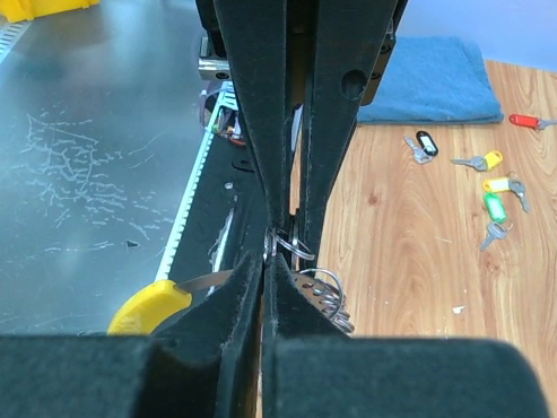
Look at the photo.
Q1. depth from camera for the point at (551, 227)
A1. Its depth is about 23.4 inches.

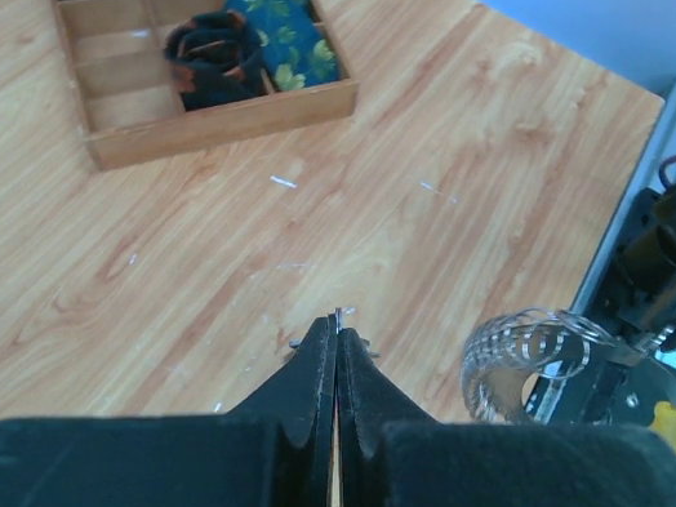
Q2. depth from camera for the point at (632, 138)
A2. Its depth is about 22.8 inches.

